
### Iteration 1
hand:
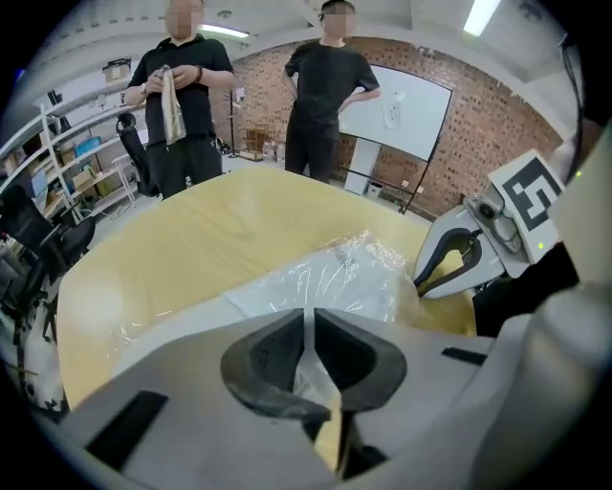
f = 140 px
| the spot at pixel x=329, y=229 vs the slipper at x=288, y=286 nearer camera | The slipper at x=288, y=286. |
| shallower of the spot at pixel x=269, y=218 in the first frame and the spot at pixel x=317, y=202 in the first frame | The spot at pixel x=269, y=218 in the first frame. |

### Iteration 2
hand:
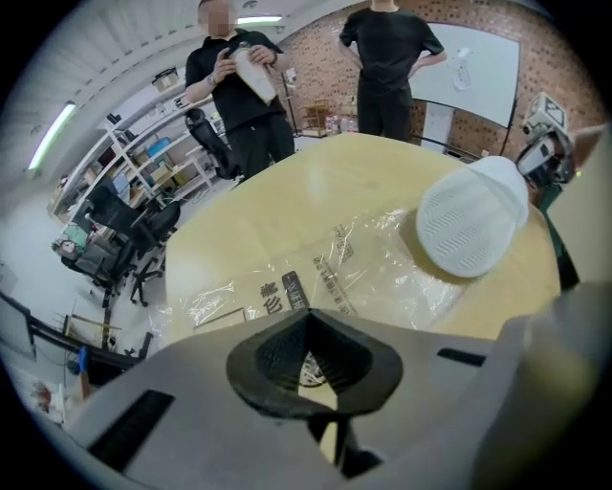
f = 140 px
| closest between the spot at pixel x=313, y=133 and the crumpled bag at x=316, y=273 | The crumpled bag at x=316, y=273. |
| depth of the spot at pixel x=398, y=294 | 11.2 centimetres. |

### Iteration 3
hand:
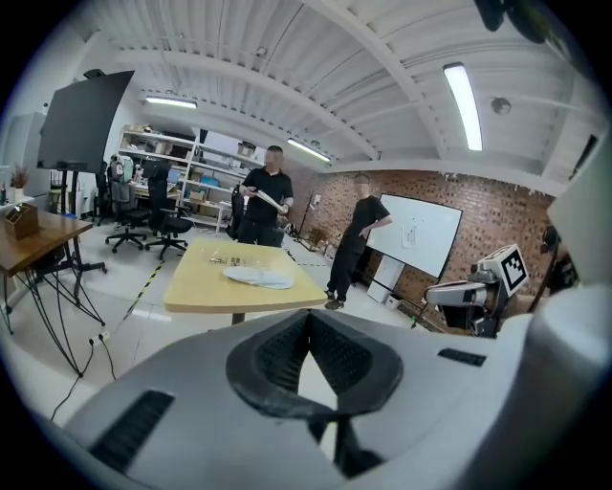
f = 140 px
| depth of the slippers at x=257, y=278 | 58.7 centimetres. |
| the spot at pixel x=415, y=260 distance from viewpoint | 165.0 centimetres. |
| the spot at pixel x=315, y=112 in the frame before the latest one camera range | 250.8 centimetres. |
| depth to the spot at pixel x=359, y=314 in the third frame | 176.7 centimetres. |
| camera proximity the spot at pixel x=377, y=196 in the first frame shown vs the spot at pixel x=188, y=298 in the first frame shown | The spot at pixel x=188, y=298 in the first frame shown. |
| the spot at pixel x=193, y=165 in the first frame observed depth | 59.3 centimetres. |
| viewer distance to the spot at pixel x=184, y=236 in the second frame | 24.1 centimetres. |
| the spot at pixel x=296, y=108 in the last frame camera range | 222.1 centimetres. |
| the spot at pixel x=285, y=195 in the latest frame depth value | 149.9 centimetres. |
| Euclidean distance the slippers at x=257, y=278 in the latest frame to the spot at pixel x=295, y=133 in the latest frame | 392.8 centimetres. |
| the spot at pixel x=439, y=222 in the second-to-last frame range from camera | 13.6 centimetres. |
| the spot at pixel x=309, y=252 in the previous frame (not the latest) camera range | 16.2 centimetres. |
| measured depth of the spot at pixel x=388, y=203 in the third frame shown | 203.2 centimetres. |
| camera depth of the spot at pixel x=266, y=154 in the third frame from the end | 282.3 centimetres. |
